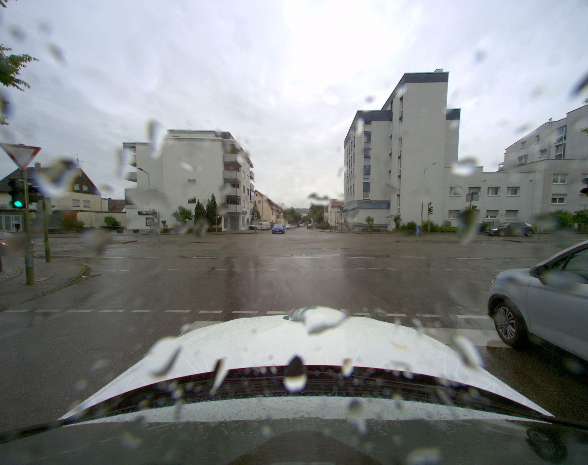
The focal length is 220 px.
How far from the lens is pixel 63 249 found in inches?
660

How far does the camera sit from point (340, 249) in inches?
594

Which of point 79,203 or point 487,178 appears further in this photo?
point 79,203

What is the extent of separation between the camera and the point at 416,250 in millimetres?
14519

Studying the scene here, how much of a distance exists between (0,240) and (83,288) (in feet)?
52.3

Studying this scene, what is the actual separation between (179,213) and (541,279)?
35.9 m

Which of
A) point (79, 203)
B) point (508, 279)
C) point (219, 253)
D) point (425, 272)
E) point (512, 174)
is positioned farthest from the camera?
point (79, 203)

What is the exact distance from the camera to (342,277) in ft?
24.3

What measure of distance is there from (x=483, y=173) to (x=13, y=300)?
42971 millimetres

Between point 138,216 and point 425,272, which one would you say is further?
point 138,216

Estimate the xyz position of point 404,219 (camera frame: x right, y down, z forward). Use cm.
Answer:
(1523, -164, 3157)

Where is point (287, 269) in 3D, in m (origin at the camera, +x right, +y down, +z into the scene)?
(-0.44, 1.52, 8.93)

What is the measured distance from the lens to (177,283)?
22.2ft

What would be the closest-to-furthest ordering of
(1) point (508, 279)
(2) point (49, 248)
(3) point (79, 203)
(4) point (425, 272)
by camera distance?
(1) point (508, 279) < (4) point (425, 272) < (2) point (49, 248) < (3) point (79, 203)

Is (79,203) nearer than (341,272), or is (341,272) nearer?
(341,272)

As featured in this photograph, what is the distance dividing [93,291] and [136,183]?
3925 centimetres

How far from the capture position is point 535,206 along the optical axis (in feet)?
101

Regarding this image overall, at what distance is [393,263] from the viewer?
989 cm

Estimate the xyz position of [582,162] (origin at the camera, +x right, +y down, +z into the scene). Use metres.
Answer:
(37.94, -9.04, 29.32)

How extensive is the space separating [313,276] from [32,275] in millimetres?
10307

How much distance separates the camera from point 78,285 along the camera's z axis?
6.93m

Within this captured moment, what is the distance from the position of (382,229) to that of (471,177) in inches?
550

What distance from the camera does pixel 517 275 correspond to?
286cm
